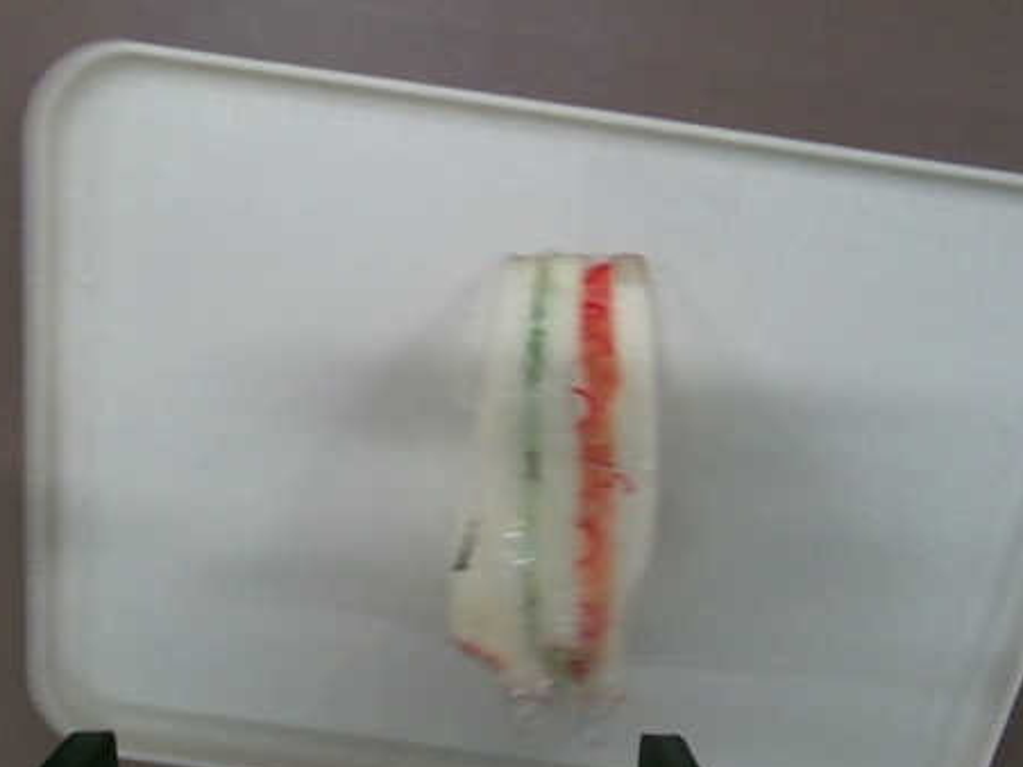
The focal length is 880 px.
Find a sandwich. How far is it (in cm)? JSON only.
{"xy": [556, 491], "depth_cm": 25.4}
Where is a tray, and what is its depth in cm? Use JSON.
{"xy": [241, 316], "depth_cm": 31.1}
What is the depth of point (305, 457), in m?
0.33
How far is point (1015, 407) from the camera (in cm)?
31.0
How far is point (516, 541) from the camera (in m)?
0.25
